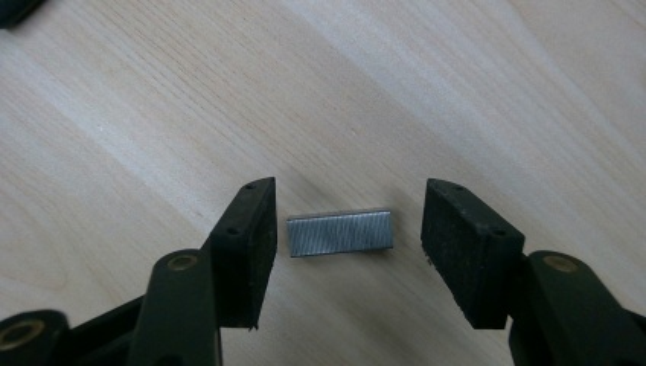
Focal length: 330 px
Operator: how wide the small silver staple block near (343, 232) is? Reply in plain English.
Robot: The small silver staple block near (343, 232) is roughly 0.012 m across.
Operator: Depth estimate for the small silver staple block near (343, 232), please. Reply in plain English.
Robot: The z-distance from the camera to the small silver staple block near (343, 232) is 0.108 m.
